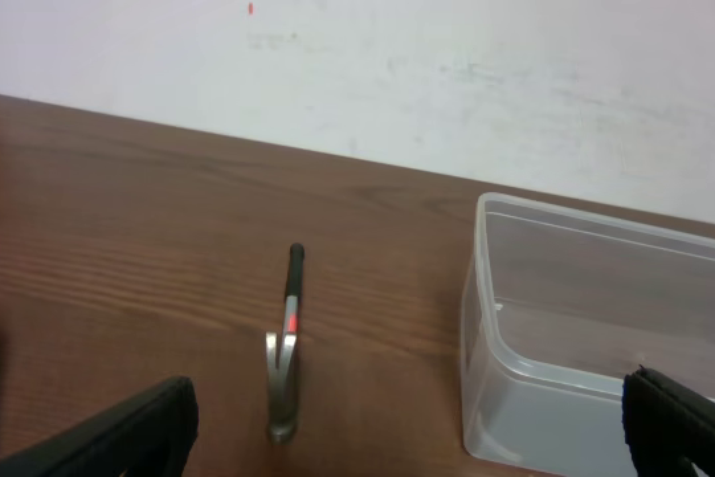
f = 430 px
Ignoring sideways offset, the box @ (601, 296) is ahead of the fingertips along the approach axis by 0.252 m.
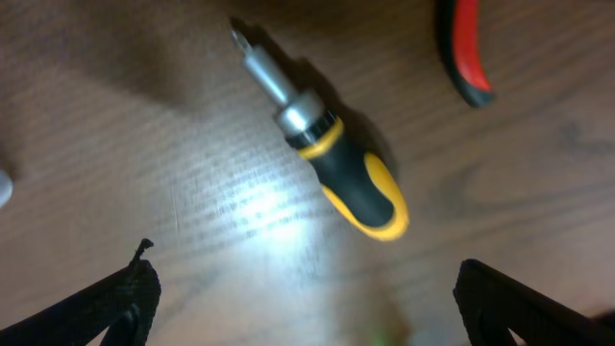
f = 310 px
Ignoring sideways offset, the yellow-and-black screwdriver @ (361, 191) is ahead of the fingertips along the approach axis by 0.051 m.
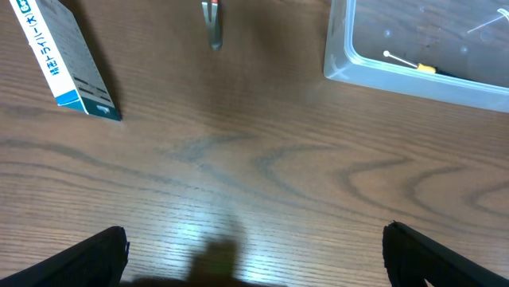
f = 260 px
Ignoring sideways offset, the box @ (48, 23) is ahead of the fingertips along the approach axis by 0.202 m.
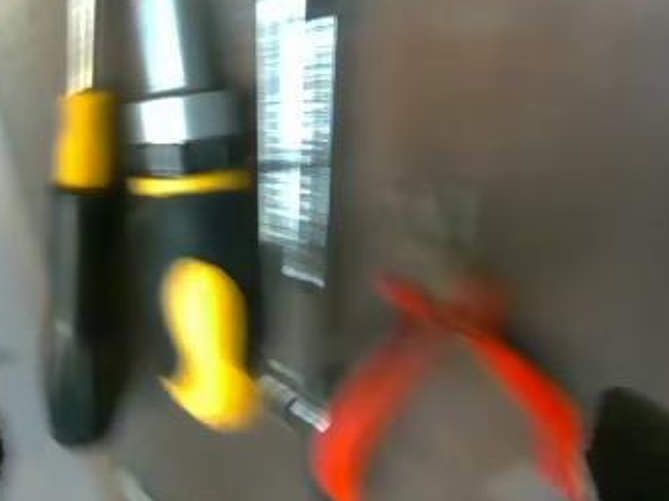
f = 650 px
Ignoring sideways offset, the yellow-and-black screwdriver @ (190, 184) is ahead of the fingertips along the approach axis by 0.076 m.
